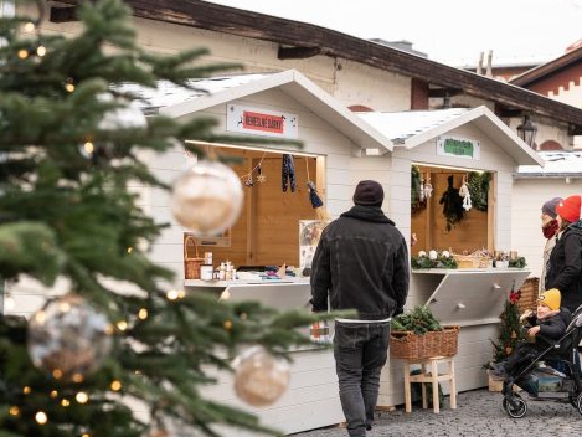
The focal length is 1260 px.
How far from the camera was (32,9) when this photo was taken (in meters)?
3.76

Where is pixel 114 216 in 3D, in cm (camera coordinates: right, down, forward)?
(-47, 0, 335)

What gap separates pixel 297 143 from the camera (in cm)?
349

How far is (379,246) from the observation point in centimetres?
952

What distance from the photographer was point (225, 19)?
13.3 m

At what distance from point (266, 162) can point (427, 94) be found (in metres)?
6.58

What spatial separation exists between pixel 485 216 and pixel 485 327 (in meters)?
1.96

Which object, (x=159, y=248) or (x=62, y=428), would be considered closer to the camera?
(x=62, y=428)

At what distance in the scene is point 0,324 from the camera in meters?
3.45

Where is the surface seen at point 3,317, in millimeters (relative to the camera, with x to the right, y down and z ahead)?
(-806, 276, 3514)

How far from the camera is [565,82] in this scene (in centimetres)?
3696

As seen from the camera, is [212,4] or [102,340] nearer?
[102,340]

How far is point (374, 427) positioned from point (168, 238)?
2882 millimetres

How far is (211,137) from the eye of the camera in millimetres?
3535

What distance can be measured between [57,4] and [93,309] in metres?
8.82

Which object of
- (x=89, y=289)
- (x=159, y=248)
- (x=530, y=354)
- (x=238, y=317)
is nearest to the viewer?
(x=89, y=289)

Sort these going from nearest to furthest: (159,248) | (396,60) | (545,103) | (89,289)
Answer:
(89,289), (159,248), (396,60), (545,103)

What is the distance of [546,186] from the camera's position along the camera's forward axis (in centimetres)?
1807

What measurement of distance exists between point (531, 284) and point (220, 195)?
10.9 meters

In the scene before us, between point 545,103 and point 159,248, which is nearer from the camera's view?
point 159,248

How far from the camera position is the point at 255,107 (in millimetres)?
9990

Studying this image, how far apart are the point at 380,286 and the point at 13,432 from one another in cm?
639

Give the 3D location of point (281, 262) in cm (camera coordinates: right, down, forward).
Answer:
(-11, 47, 1353)
